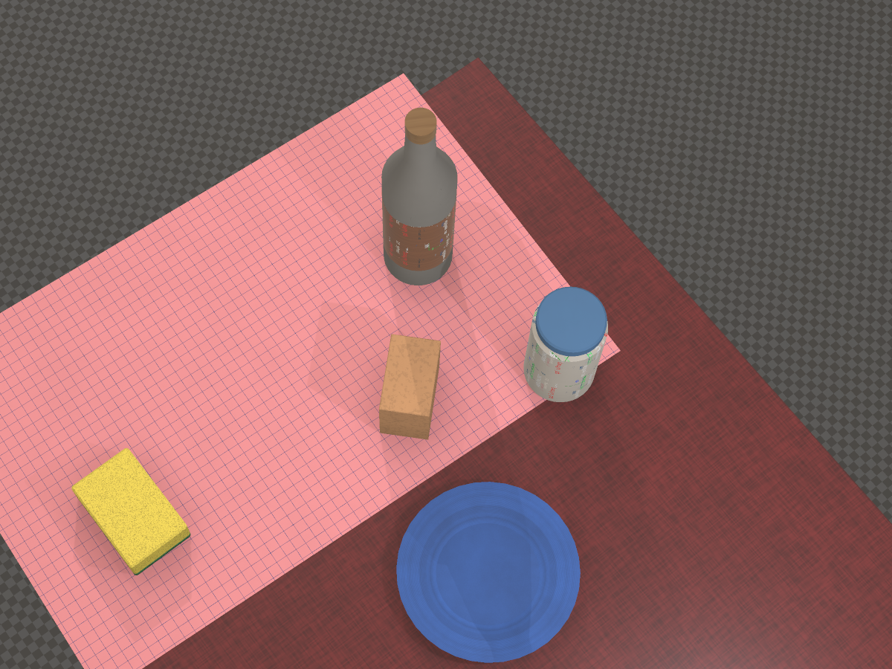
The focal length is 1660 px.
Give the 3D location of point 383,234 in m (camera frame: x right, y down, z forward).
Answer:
(-0.066, -0.106, 1.759)

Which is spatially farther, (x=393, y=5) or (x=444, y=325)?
(x=393, y=5)

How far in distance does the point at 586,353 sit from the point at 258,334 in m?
0.371

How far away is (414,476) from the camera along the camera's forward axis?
5.698ft

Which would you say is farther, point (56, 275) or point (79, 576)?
point (56, 275)

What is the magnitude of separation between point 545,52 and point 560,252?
894 millimetres

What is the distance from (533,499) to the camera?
5.622 ft

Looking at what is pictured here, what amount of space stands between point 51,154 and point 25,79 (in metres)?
0.140

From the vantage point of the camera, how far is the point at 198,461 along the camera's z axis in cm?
173.7

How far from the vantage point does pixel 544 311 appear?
5.405ft

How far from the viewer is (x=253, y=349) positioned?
70.24 inches

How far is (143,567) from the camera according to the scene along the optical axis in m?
1.682

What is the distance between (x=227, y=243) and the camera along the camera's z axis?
1.829 m

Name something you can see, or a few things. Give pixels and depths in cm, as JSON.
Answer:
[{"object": "sponge", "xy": [131, 511], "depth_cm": 167.8}, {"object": "plate", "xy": [488, 571], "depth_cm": 169.8}]

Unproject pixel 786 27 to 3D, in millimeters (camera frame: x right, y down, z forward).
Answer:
(549, -495, 2680)

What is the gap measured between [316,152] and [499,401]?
14.10 inches

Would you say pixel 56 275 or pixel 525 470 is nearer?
pixel 525 470

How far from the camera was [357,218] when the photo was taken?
184.4cm
